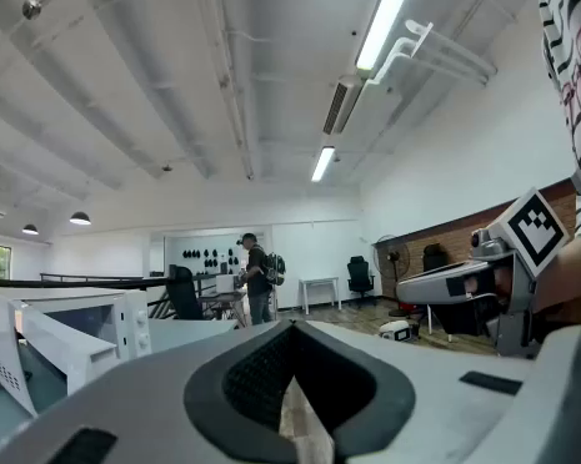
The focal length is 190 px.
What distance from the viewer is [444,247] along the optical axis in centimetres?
269.5

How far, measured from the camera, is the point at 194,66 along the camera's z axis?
6.083 feet

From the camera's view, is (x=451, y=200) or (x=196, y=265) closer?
(x=451, y=200)

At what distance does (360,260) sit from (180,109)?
5171 mm

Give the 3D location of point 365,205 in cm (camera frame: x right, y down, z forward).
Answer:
(207.9, -74.5, 499.8)

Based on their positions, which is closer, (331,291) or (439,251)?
(439,251)

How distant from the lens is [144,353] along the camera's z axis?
0.477 m

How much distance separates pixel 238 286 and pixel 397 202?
3.560 meters

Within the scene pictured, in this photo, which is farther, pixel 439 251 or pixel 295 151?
pixel 295 151

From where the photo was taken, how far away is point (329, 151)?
3127 millimetres

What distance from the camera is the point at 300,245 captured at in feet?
15.868

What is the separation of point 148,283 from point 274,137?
125.53 inches

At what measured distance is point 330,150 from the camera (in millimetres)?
3087

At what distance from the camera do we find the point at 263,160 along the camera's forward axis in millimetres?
4152

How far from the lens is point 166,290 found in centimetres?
159.2

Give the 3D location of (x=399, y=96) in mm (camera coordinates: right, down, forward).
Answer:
(1635, -2046, 2240)

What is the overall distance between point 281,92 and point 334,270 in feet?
13.513

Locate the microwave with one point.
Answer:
(58,336)
